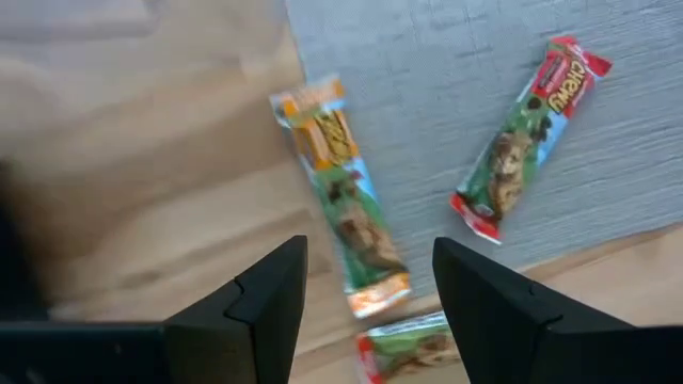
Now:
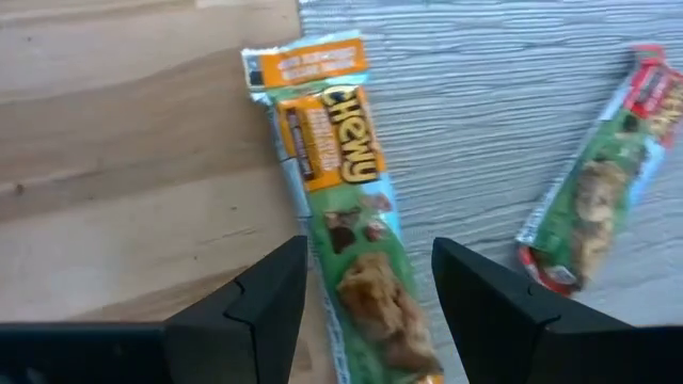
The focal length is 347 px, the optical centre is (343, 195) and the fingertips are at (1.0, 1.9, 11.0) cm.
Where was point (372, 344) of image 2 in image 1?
[357, 253]
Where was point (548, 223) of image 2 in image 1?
[473, 177]
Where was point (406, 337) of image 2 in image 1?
[376, 249]
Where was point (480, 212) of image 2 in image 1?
[432, 174]
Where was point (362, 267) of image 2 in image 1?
[347, 211]
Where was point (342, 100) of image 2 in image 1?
[327, 119]
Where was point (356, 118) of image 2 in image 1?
[337, 128]
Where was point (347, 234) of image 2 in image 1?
[337, 193]
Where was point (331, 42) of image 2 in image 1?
[320, 83]
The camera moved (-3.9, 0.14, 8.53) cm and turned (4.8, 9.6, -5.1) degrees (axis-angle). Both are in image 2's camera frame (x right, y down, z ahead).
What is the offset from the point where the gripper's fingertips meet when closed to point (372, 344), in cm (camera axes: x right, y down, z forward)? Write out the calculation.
Match in image 1: (357, 253)
Lens distortion: small
With the camera's turn undone = (357, 253) rotated by (-4.8, -9.6, 5.1) degrees = (292, 282)
Disparity in x = 292 − 372 = -80 px
Pixels from centre = 292 − 343 = -51 px
Depth = (focal length × move right − pixels from centre × move ahead) / disparity = (347 × (-3.9) − (-51) × 8.53) / (-80) = (-1353.3 − (-435.03)) / (-80) = -918.27 / (-80) = 11.5 cm
Right of the camera = (x − centre x) × depth / focal length = (372 − 343) × 11.5 / 347 = 1.0 cm
Down from the camera = (y − centre y) × depth / focal length = (344 − 195) × 11.5 / 347 = 4.9 cm
From the fingertips = (right, down, depth) − fingertips = (1.0, 4.9, 11.5) − (1.0, 1.9, 11.0) = (0.0, 3.0, 0.5) cm
Between the fingers? no
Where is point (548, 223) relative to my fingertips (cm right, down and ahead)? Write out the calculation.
Match in image 1: (473, 177)
Lens distortion: small
With the camera's turn undone = (473, 177) rotated by (-4.8, -9.6, 5.1) degrees = (410, 215)
Disparity in x = 410 − 548 = -138 px
Pixels from centre = 410 − 343 = 67 px
Depth = (focal length × move right − pixels from centre × move ahead) / disparity = (347 × (-3.9) − 67 × 8.53) / (-138) = (-1353.3 − 571.51) / (-138) = -1924.81 / (-138) = 13.9 cm
Right of the camera = (x − centre x) × depth / focal length = (548 − 343) × 13.9 / 347 = 8.2 cm
Down from the camera = (y − centre y) × depth / focal length = (223 − 195) × 13.9 / 347 = 1.1 cm
From the fingertips = (right, down, depth) − fingertips = (8.2, 1.1, 13.9) − (1.0, 1.9, 11.0) = (7.2, -0.8, 2.9) cm
Between the fingers? no
